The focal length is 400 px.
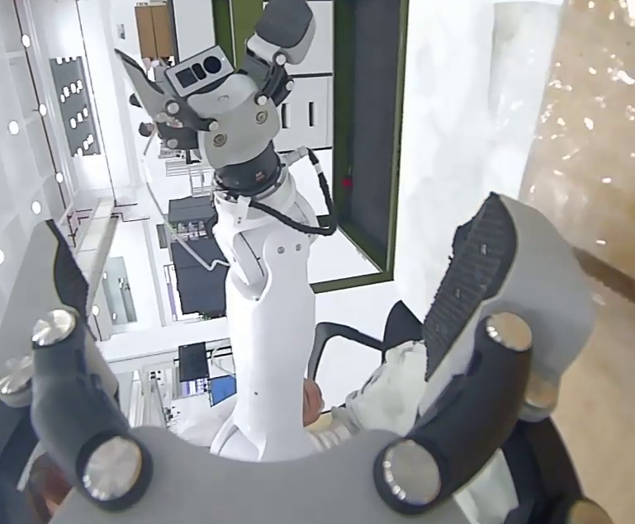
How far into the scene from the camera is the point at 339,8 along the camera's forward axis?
2.895ft

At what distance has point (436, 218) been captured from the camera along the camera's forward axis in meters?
0.466

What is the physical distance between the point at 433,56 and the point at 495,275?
0.380m

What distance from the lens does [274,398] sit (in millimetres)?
461

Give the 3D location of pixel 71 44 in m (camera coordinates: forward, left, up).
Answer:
(4.770, 3.500, 3.047)

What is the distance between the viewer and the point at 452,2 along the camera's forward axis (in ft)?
1.114

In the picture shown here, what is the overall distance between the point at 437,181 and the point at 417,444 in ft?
1.355

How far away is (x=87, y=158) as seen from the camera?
5580 mm

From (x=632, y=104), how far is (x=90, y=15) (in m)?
6.342

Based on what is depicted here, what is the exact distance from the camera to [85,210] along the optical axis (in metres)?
6.030

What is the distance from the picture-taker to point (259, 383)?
450 millimetres

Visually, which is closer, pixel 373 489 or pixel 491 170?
pixel 373 489

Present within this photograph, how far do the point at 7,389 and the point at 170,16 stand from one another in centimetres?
161.7

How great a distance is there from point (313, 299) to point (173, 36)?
136.7 cm

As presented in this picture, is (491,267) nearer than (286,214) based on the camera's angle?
Yes

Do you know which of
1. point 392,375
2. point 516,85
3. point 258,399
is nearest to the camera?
point 516,85

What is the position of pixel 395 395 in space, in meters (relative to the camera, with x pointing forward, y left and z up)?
(0.770, -0.136, -0.242)

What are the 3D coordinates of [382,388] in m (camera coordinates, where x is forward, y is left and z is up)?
(0.816, -0.121, -0.243)

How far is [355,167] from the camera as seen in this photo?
1070mm

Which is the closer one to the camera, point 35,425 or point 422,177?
point 35,425

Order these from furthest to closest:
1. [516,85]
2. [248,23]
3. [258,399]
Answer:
[248,23], [258,399], [516,85]

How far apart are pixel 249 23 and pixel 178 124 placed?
15.21 inches

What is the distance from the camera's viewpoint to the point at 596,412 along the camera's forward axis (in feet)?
0.444
